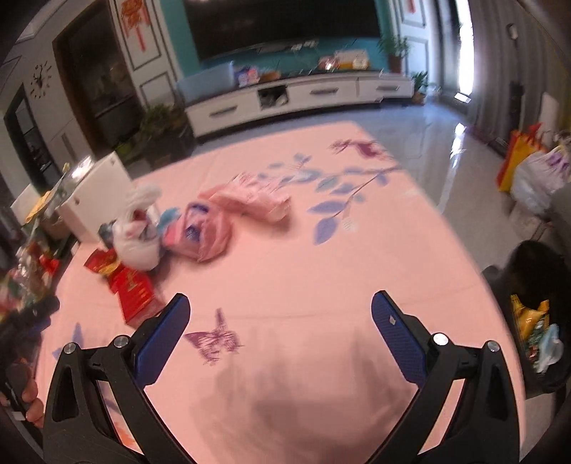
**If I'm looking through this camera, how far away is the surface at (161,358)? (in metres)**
about 0.071 m

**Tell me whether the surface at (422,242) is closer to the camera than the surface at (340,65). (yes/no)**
yes

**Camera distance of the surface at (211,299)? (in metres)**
about 0.221 m

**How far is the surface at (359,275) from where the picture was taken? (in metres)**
about 0.209 m

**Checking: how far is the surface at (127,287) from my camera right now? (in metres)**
about 0.223 m

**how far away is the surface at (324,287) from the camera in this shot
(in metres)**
about 0.208 m

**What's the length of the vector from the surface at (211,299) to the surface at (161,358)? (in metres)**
about 0.154 m

